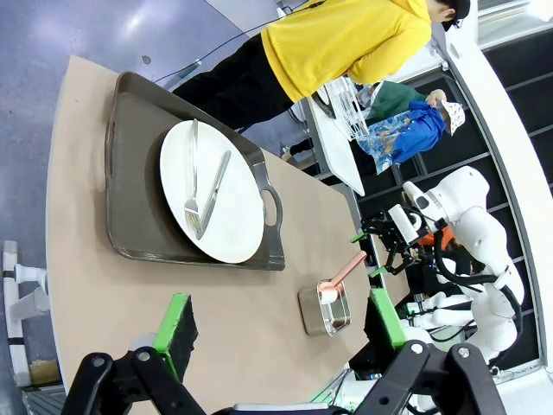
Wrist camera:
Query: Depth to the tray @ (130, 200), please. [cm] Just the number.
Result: 38
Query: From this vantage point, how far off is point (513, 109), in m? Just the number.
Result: 3.24
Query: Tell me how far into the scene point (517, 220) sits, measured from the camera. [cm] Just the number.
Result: 327
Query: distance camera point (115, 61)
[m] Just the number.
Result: 1.54
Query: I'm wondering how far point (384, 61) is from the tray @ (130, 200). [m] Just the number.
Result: 0.91
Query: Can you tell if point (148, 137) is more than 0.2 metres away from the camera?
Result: Yes.
